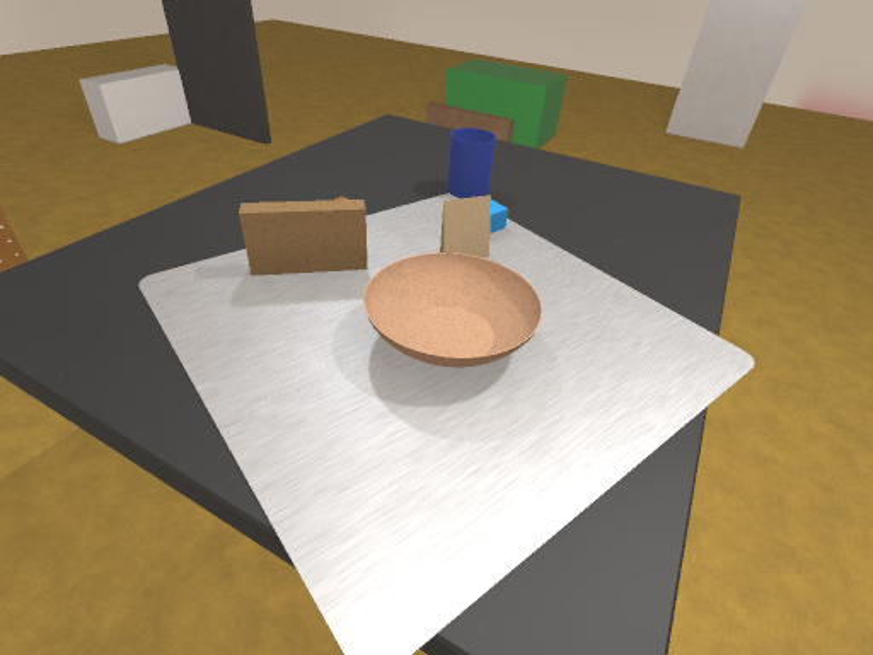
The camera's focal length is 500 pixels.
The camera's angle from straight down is 51 deg.
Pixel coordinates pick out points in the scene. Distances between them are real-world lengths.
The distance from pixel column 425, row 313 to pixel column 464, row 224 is 115 mm.
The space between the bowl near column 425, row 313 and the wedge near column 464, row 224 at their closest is 50 mm.
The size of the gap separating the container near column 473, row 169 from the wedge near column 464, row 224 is 127 mm.
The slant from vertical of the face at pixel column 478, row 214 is 12 deg.
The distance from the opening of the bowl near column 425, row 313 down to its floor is 36 mm.
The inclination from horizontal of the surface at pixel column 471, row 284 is 44 deg.
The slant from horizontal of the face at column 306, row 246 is 90 deg.
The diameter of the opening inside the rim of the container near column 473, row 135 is 53 mm.
